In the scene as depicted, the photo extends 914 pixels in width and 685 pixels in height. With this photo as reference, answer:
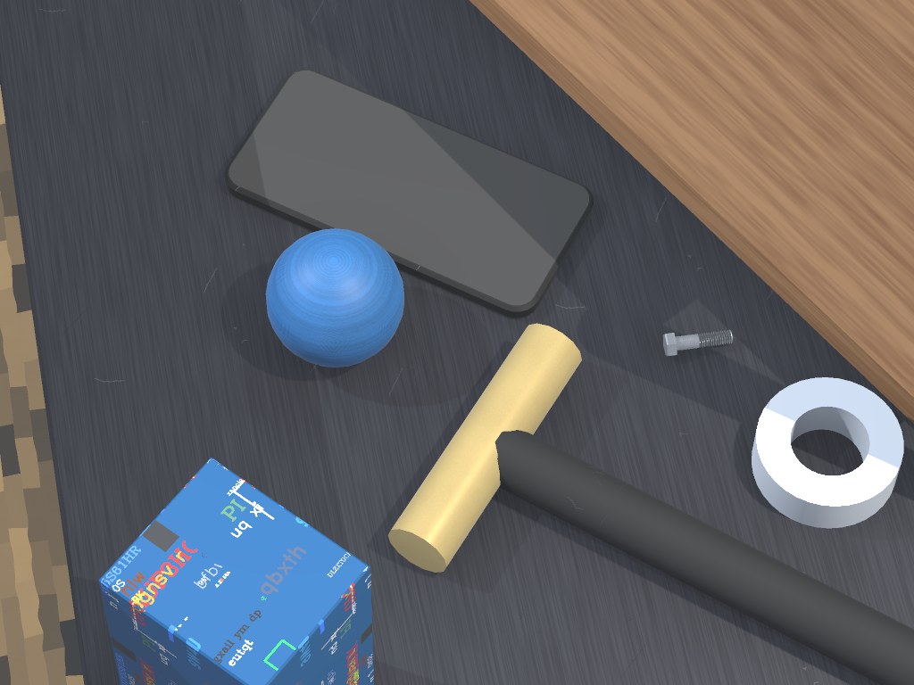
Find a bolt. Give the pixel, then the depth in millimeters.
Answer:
(694, 341), 1203 millimeters

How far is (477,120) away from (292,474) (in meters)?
0.192

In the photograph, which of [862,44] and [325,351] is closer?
[862,44]

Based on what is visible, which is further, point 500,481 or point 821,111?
point 821,111

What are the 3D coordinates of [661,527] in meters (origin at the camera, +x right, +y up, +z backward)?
(0.080, -0.073, -1.138)

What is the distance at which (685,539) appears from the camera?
3.725 feet

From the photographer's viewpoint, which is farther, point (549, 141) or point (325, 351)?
point (549, 141)

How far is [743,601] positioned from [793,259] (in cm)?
16.2

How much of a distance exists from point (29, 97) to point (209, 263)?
119 mm

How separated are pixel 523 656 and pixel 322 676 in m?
0.121

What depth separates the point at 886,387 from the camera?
119.4 cm

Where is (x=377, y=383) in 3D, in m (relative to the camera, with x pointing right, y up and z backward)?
(-0.033, -0.017, -1.199)

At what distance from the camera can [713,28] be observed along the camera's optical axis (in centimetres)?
127.5

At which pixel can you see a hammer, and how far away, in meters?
[626,518], 1.141 meters

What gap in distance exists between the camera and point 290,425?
3.900ft

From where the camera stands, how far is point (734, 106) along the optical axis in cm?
125.4

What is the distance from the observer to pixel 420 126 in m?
1.257

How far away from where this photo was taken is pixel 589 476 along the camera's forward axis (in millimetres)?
1149

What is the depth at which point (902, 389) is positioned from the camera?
1.183 m
